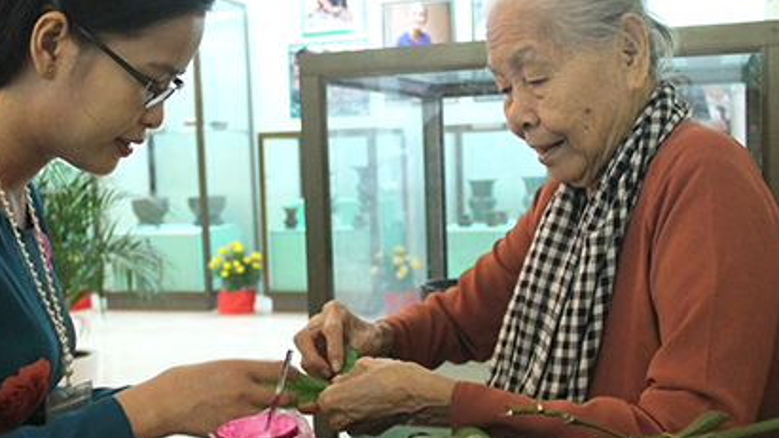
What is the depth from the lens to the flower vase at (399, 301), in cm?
303.9
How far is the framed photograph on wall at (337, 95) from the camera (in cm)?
279.3
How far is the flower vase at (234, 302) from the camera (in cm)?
891.4
